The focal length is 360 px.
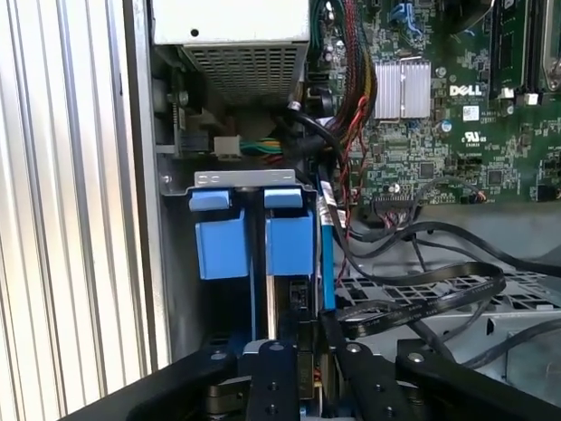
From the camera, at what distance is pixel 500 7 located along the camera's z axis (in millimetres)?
277

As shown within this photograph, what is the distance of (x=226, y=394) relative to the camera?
0.311 ft

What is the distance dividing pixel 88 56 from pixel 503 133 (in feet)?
1.15

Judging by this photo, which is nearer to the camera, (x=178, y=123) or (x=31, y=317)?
(x=178, y=123)

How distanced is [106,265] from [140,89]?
220mm

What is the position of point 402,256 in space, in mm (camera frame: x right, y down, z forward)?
(108, 41, 318)

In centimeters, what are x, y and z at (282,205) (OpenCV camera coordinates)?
(0.1, -0.2, 15.7)

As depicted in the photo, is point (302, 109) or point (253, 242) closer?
point (253, 242)

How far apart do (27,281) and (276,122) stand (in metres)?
0.26

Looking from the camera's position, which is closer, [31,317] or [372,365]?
[372,365]

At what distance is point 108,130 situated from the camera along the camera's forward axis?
11.95 inches

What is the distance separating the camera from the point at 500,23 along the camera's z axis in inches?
10.95

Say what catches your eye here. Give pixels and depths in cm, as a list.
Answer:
- connector [308,357]: 14.8 cm

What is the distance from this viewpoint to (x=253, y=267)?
0.18m

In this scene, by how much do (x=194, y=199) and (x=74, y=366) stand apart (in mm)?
267

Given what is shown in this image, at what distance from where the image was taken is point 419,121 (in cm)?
29.2

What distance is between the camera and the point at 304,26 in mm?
143

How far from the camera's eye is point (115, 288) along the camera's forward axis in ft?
1.03
